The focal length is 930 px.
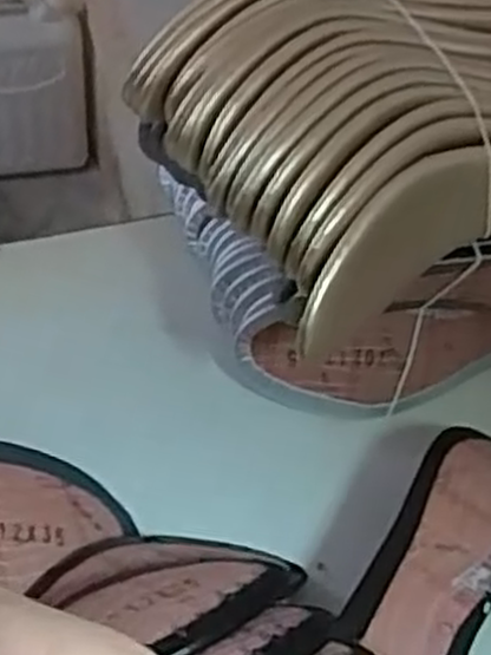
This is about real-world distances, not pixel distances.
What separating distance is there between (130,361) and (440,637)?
10.26 inches

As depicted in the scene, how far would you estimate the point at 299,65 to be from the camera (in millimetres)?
410

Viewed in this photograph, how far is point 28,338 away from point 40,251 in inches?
2.44

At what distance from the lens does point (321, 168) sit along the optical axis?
386 millimetres

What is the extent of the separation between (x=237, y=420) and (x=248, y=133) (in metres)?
0.192

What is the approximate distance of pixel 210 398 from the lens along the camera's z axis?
1.784 feet

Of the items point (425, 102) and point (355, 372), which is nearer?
point (425, 102)

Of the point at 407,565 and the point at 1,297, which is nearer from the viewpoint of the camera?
the point at 407,565

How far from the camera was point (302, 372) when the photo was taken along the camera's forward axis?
1.671 feet

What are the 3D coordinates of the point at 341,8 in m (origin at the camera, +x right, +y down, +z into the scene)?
(0.045, -0.152, 0.445)

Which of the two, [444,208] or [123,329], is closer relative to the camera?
[444,208]

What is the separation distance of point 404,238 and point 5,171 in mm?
1557

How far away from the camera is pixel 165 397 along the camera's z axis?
0.551 m

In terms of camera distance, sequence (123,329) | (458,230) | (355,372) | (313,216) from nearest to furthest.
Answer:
(313,216)
(458,230)
(355,372)
(123,329)

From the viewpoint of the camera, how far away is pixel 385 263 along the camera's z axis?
16.16 inches

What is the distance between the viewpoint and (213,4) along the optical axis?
18.37 inches

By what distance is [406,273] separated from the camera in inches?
16.86

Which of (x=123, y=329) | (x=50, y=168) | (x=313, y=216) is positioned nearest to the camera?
(x=313, y=216)

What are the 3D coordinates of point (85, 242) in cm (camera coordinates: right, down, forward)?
(-10.7, -5.7, 61.5)

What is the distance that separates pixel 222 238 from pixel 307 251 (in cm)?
17.6

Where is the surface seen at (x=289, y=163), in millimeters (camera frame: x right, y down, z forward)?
(18, -68, 386)

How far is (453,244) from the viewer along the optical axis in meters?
0.433

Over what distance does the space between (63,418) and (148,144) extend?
17.3 centimetres
